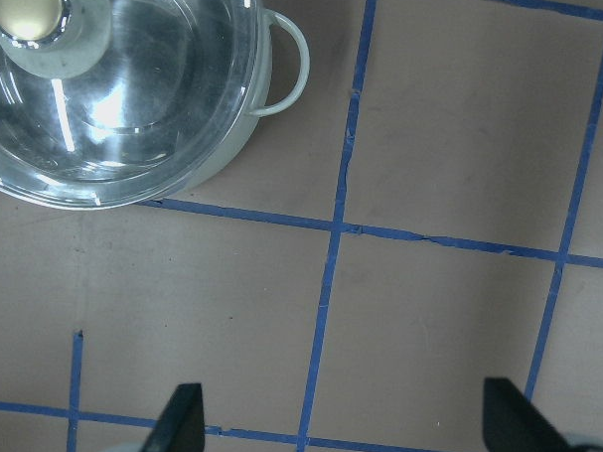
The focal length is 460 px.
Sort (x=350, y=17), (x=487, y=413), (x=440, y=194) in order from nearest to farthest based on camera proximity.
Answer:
(x=487, y=413) → (x=350, y=17) → (x=440, y=194)

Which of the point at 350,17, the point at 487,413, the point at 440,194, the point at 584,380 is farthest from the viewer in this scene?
the point at 584,380

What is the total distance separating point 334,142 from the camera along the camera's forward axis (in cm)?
44.7

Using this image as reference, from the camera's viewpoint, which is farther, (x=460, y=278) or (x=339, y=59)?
(x=460, y=278)

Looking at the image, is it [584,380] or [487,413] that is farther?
[584,380]

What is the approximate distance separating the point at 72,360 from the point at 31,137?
0.811 ft

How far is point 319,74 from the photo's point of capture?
0.436 metres

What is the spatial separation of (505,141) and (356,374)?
0.283 m

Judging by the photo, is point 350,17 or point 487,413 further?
point 350,17

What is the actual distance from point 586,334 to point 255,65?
44.0cm

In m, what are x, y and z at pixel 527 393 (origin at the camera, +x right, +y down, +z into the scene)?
(0.247, 0.183, 0.496)

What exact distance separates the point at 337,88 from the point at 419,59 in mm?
84

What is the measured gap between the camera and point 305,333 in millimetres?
480

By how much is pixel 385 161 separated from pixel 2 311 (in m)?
0.416

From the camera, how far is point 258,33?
0.310 meters

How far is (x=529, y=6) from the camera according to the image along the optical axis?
42.8cm

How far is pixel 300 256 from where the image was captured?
0.466 metres

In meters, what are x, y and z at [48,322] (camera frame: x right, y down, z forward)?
(-0.258, 0.098, 0.473)

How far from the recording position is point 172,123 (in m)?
0.388

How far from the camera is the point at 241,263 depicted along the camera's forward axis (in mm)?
467

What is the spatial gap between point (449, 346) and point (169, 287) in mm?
299

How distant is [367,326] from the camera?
48.0 cm

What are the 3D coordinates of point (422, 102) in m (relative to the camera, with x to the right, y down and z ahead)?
(0.118, -0.120, 0.442)
